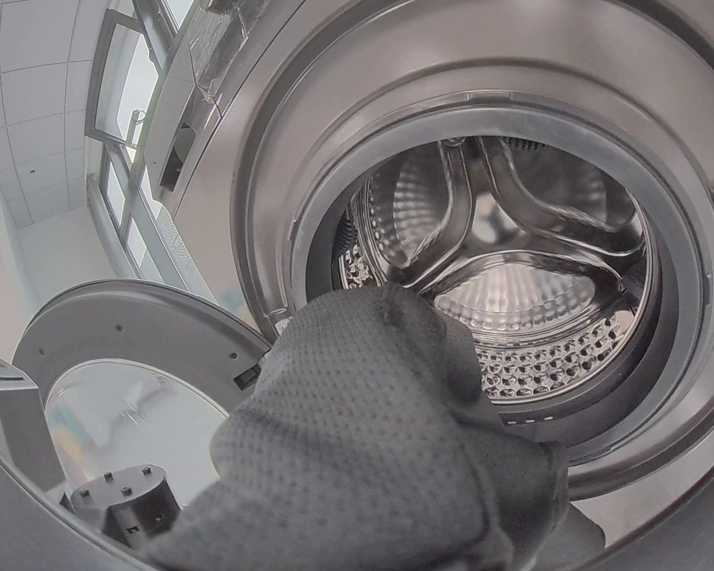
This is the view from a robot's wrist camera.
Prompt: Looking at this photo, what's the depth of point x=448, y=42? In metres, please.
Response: About 0.096 m

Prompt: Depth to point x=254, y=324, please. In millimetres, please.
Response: About 310 mm

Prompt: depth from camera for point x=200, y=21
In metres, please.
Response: About 0.142 m

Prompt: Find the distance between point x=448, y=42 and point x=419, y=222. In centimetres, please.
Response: About 37.3 cm

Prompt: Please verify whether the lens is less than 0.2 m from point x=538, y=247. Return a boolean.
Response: False

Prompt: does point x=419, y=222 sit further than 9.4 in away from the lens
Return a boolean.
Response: True

